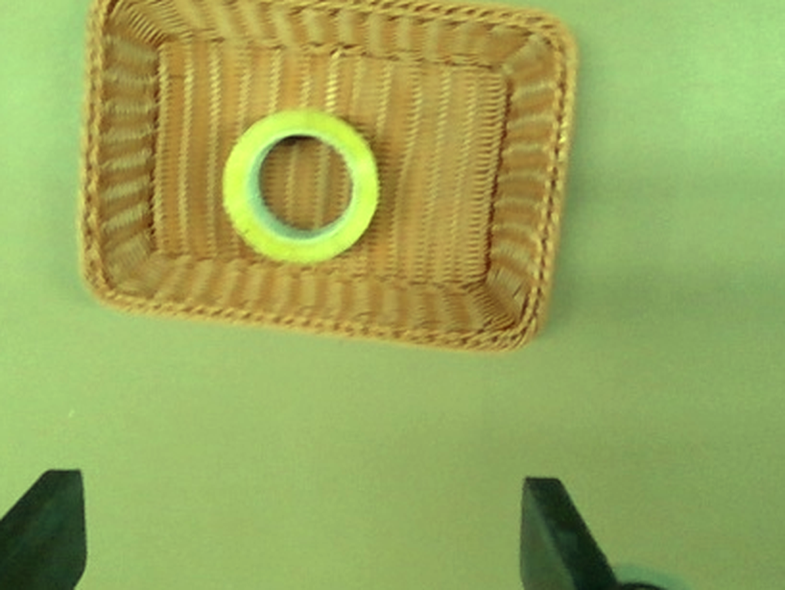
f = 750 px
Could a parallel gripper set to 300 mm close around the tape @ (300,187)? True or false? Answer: true
